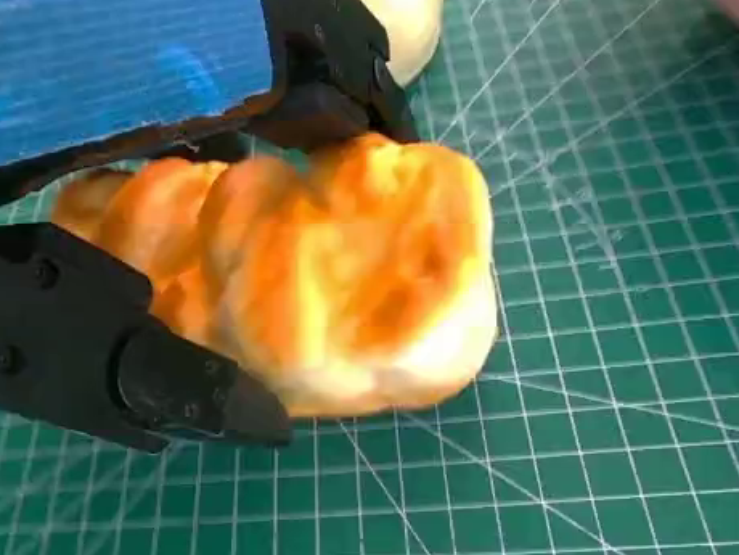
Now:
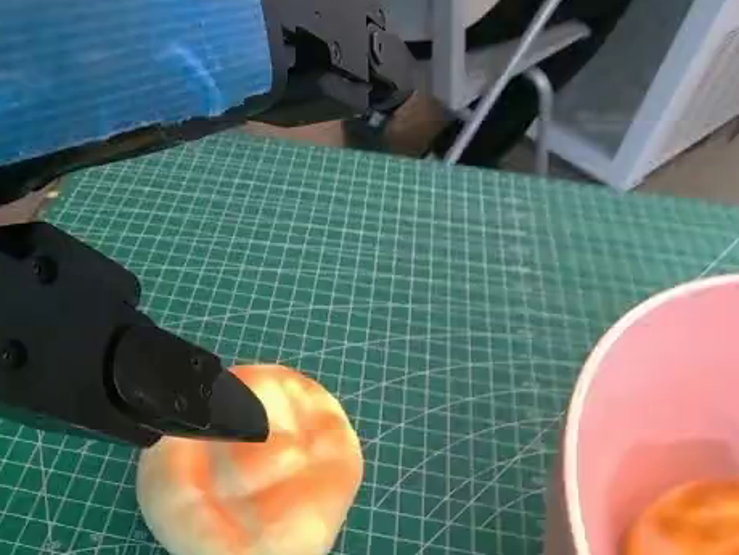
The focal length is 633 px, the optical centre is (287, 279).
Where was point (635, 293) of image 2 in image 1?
out of view
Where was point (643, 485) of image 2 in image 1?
out of view
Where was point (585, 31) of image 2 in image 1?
out of view
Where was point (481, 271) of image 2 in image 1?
out of view
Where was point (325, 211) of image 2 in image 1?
out of view
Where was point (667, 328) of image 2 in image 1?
out of view
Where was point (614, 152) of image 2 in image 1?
out of view
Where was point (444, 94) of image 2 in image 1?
out of view
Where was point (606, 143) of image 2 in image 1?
out of view
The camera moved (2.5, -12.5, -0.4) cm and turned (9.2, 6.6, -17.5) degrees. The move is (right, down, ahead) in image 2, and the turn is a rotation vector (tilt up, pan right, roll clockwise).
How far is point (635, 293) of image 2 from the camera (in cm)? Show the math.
In image 1: out of view, so can't triangulate
Estimated depth ≈ 32.5 cm
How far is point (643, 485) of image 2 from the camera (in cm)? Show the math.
In image 1: out of view, so can't triangulate
Estimated depth ≈ 22.4 cm
